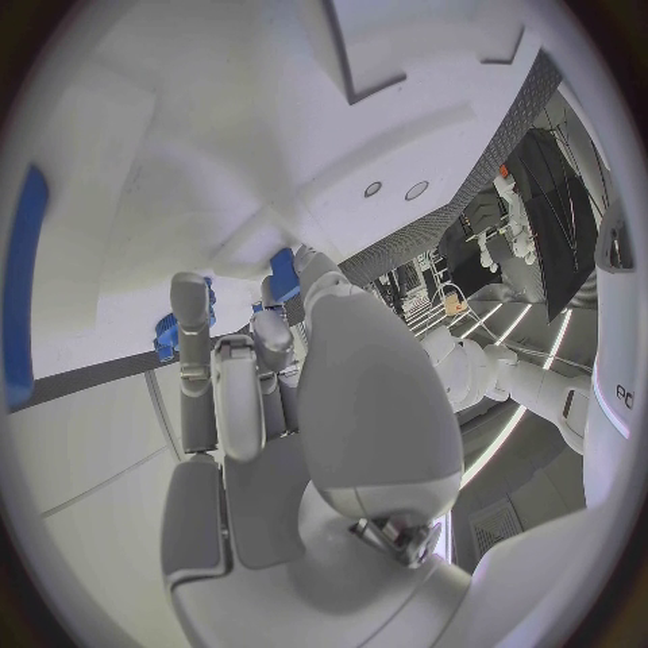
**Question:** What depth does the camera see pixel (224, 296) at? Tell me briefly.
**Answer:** Somewhere near 163 millimetres.

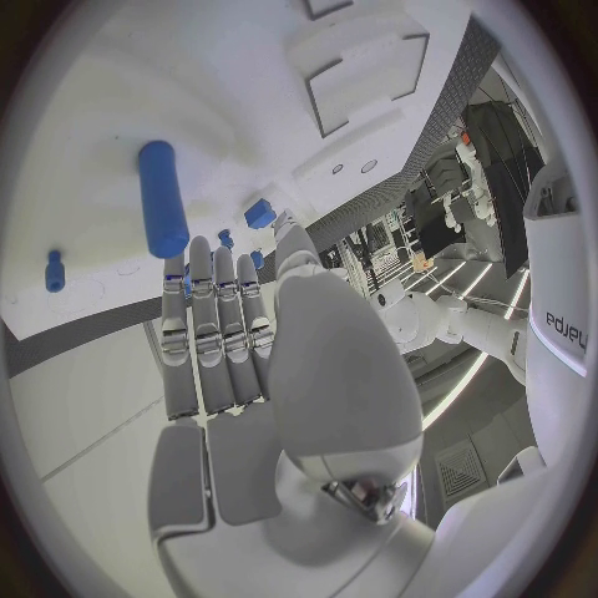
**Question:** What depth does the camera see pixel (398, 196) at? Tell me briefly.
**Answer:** Somewhere near 391 millimetres.

